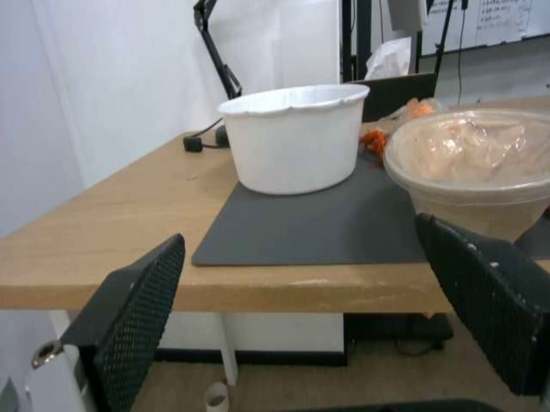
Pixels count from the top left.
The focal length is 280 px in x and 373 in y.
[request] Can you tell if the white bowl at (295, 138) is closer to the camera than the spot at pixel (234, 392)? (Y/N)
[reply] Y
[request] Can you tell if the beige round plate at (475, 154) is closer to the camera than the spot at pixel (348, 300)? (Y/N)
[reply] N
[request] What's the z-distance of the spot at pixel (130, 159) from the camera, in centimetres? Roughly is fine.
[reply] Roughly 96 cm from the viewpoint.
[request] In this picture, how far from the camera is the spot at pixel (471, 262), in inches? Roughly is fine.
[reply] That's 3 in.
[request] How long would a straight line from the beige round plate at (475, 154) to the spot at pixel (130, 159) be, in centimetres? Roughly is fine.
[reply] ~98 cm
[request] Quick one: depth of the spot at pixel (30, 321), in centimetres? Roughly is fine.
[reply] Estimated at 79 cm.
